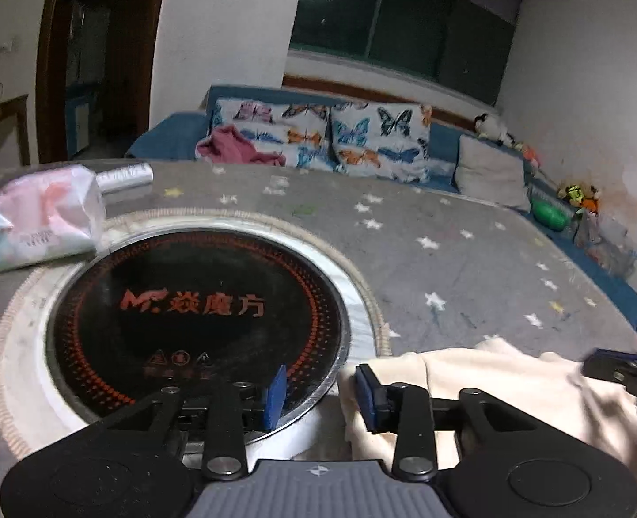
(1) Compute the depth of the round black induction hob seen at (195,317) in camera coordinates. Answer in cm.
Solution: 22.0
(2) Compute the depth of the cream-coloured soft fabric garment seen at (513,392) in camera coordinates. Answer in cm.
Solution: 16.6
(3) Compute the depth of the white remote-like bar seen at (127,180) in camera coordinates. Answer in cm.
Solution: 37.2
